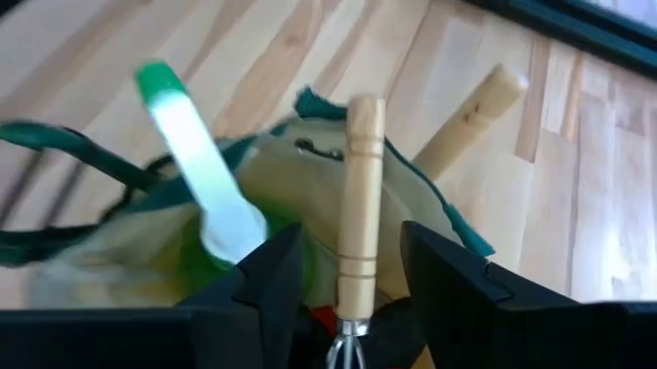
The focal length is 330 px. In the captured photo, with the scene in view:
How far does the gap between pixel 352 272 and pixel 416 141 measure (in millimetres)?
219

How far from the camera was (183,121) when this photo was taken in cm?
11.2

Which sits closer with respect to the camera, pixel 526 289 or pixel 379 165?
pixel 526 289

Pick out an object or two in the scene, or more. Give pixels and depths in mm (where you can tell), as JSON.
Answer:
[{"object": "green spray bottle", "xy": [195, 163], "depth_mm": 113}, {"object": "bag", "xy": [298, 179]}]

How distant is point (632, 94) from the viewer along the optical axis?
15.99 inches

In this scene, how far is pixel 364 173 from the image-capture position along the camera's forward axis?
0.140 meters

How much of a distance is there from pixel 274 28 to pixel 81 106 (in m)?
0.203

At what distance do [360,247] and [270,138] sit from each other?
6.5 cm

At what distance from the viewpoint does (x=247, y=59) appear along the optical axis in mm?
342

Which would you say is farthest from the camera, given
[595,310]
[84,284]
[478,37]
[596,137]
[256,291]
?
[478,37]

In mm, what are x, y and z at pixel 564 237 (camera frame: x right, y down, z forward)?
(225, 52, 313)

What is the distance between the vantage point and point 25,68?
30.3 cm

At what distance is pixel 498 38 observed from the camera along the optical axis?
1.356 feet

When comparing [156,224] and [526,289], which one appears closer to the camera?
[526,289]

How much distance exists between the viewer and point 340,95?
13.44 inches

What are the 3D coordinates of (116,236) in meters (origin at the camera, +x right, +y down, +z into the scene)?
(-0.085, 0.022, 0.134)

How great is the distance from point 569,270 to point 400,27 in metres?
0.311

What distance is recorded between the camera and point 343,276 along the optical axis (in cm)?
14.6
